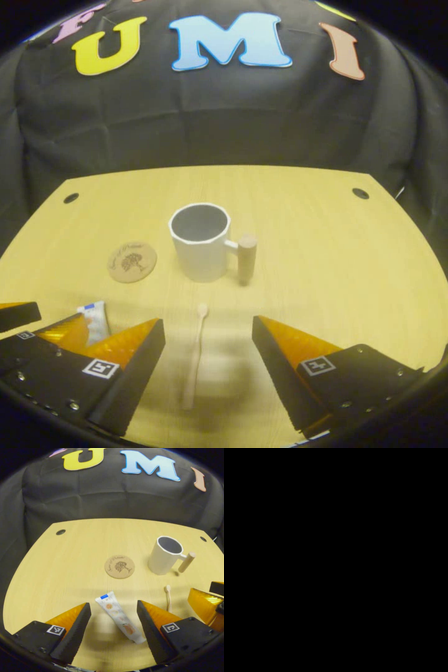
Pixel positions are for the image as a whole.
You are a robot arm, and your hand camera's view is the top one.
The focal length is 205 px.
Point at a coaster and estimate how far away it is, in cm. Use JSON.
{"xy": [132, 262], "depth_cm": 32.0}
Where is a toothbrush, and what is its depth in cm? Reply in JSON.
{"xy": [192, 384], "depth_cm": 18.7}
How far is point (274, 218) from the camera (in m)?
0.397
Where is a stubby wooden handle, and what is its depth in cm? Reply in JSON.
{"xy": [246, 258], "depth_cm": 22.5}
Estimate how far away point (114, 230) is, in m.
0.385
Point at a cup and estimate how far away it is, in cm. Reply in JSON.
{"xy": [201, 242], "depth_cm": 21.8}
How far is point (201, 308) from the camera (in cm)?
26.3
